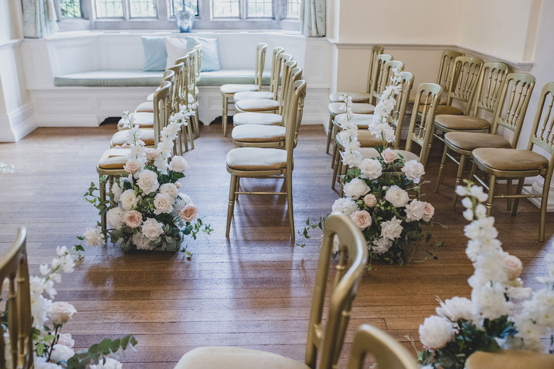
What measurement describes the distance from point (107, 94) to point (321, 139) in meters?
2.62

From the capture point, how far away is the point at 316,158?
4.76 metres

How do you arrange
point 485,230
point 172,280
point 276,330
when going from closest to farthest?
point 485,230 → point 276,330 → point 172,280

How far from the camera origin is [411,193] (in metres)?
4.05

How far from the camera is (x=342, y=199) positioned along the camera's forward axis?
9.39 feet

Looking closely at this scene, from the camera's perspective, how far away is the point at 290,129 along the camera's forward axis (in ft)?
9.82

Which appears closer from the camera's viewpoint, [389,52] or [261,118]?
[261,118]

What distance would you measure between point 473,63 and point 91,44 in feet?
15.0

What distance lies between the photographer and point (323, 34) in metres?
5.65

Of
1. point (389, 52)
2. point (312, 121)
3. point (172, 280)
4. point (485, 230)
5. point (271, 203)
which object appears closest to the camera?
point (485, 230)

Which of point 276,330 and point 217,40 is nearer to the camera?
point 276,330

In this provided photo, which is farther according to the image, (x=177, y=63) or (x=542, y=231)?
(x=177, y=63)

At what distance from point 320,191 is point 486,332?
8.61 feet

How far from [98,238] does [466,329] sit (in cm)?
215

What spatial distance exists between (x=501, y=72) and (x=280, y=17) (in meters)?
3.48

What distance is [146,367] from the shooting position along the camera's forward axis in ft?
6.73

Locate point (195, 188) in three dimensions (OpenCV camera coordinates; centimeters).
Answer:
(-66, 3, 400)

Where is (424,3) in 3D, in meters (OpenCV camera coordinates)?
(1.49, -1.83, 5.01)

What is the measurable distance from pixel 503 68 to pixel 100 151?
3.73 metres

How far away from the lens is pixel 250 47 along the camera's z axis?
255 inches

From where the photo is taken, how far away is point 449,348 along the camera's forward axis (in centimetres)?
138

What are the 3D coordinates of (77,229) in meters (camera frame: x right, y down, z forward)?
(-1.32, 0.30, 3.28)

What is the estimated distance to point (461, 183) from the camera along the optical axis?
403cm
